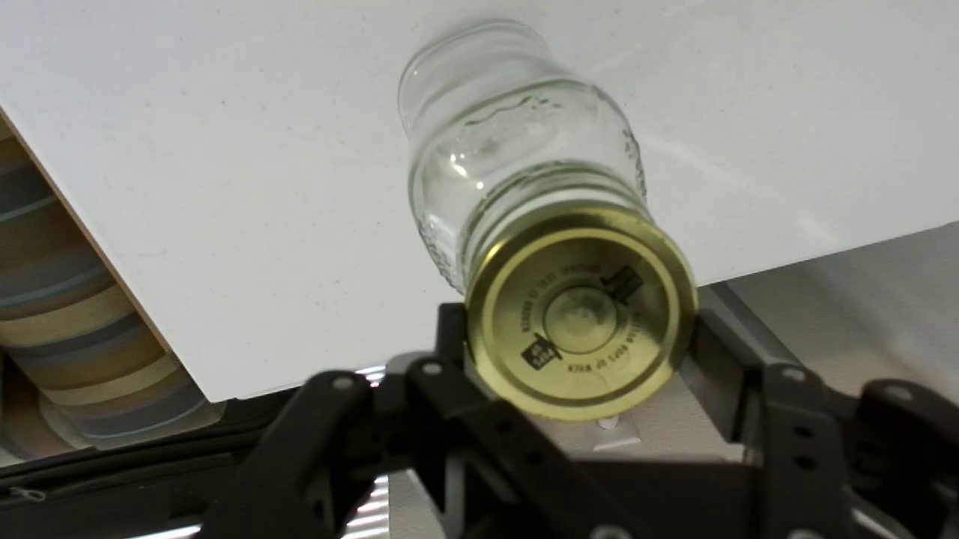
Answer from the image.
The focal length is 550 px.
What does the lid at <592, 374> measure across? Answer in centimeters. 6.3 cm
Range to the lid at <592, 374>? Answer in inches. 6.1 in
